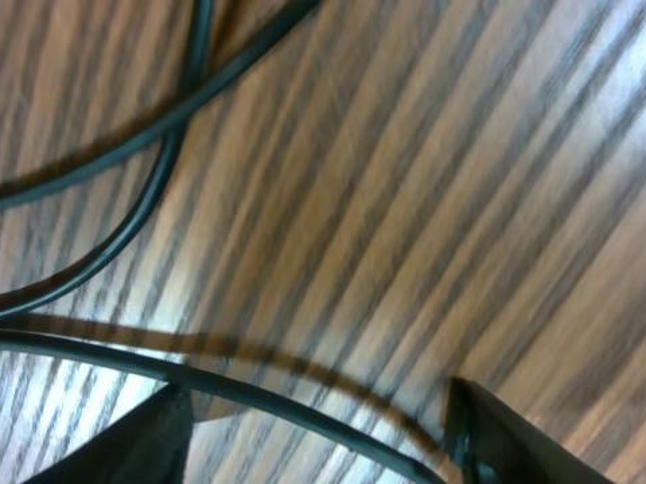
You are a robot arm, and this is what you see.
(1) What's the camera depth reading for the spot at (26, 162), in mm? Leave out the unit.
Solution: 80
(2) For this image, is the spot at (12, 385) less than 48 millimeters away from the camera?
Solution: No.
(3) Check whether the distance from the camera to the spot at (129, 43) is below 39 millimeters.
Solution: No.
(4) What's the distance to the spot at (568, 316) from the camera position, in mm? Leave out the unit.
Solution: 87
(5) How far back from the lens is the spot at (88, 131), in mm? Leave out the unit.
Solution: 78
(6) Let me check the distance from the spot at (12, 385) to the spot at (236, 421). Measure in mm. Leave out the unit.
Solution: 50
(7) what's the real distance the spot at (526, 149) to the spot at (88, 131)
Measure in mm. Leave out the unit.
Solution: 78
